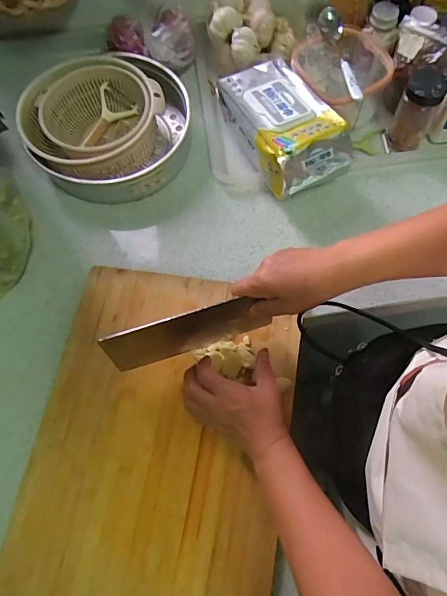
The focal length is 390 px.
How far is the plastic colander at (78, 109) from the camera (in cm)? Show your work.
Endpoints: (16, 119), (156, 119)
Real span ≈ 22.4 cm
Apparent span = 156 − 16 = 140 px
Distance from the camera = focal length × real span / apparent span = 390 × 22.4 / 140 = 62.4 cm
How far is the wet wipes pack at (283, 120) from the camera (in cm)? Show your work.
Endpoints: (252, 66), (324, 181)
Real span ≈ 21.2 cm
Apparent span = √((324 − 252)² + (181 − 66)²) = 136 px
Distance from the camera = focal length × real span / apparent span = 390 × 21.2 / 136 = 60.8 cm
